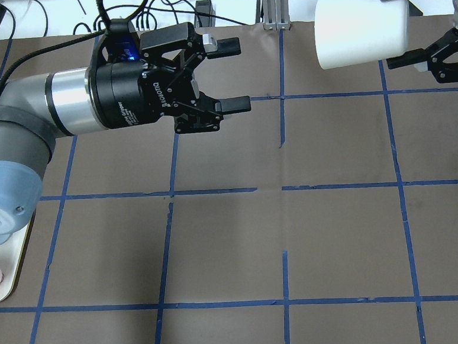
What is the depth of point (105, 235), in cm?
86.1
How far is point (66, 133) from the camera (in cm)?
48.5
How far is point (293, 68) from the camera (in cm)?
101.0
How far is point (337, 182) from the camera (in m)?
0.885
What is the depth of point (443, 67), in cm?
41.9
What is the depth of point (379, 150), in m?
0.908
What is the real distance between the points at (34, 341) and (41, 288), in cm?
10.2
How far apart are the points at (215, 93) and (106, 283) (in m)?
0.493
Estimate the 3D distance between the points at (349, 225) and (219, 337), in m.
0.333
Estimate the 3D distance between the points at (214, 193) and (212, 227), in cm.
7.7
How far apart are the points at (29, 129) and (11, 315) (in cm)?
53.3
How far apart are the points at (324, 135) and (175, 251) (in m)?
0.413
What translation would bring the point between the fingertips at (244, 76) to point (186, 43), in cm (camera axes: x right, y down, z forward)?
-5.5, -1.5, -6.7
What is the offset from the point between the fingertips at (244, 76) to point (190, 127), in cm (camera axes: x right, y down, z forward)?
-7.4, 5.3, 4.7
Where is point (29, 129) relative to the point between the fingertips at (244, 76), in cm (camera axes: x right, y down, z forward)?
-22.5, 7.2, -5.4
